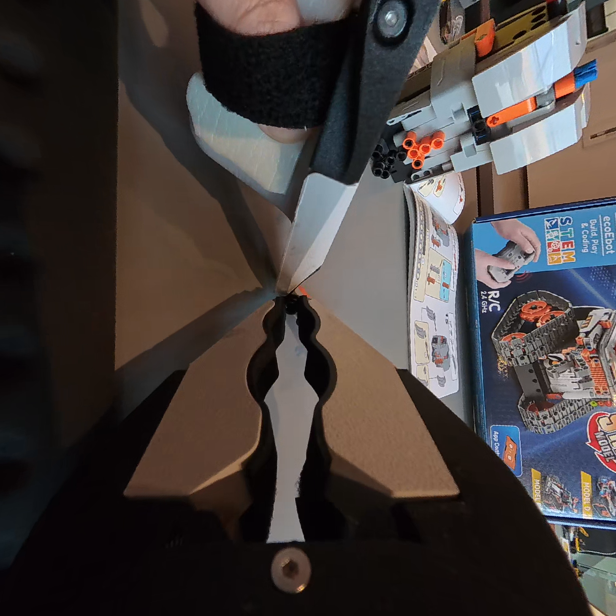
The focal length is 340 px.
How far are the glossy blue toy box at column 592, row 358 and pixel column 153, row 458 from each other? Measure in mm. Format: JSON
=> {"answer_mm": 418}
depth of the glossy blue toy box at column 592, row 358
Measure in mm. Format: JSON
=> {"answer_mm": 344}
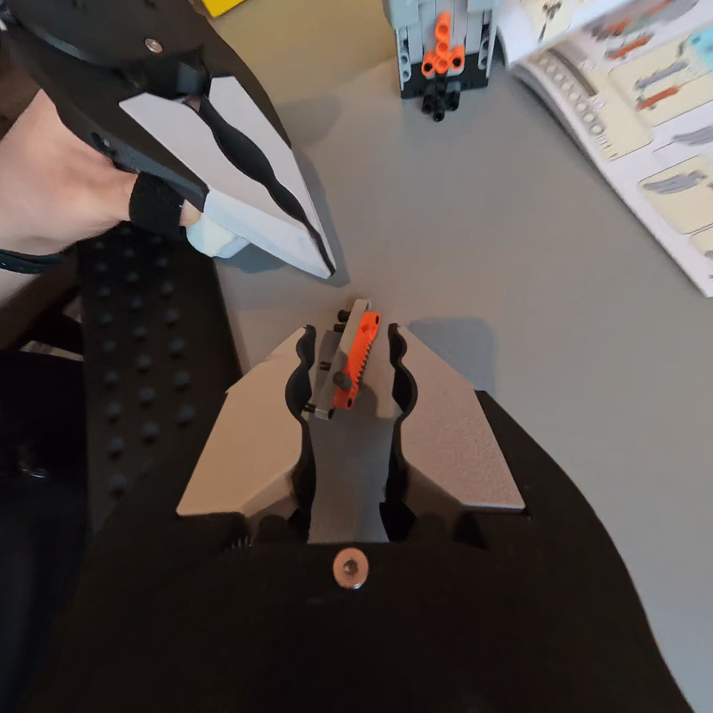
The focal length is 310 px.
How far are pixel column 110, row 191 and the grey beam at column 348, row 340 from each other? Measure in mm. Format: JSON
=> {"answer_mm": 134}
depth of the grey table at column 523, row 267
Measure in mm. Format: JSON
=> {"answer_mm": 164}
